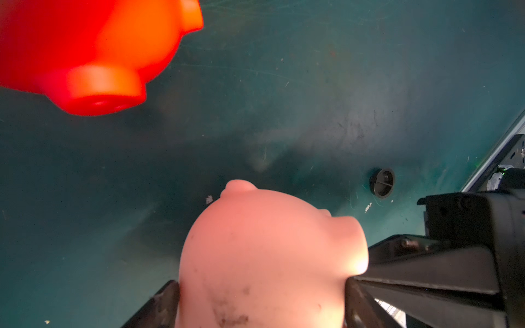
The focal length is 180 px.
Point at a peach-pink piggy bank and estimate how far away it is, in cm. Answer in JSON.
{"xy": [270, 256], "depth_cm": 8.0}
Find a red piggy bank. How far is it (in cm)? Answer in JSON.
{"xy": [82, 52], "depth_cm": 5.7}
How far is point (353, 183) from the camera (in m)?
0.204
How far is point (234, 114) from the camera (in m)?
0.144
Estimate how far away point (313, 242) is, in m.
0.084
